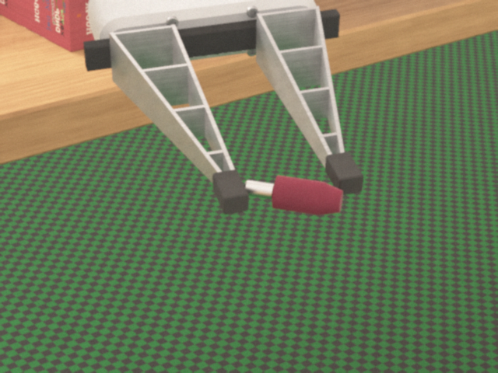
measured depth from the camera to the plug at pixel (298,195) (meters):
0.4
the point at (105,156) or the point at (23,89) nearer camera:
point at (23,89)
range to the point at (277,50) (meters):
0.5
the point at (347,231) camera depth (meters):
2.4
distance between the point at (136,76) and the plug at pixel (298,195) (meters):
0.1
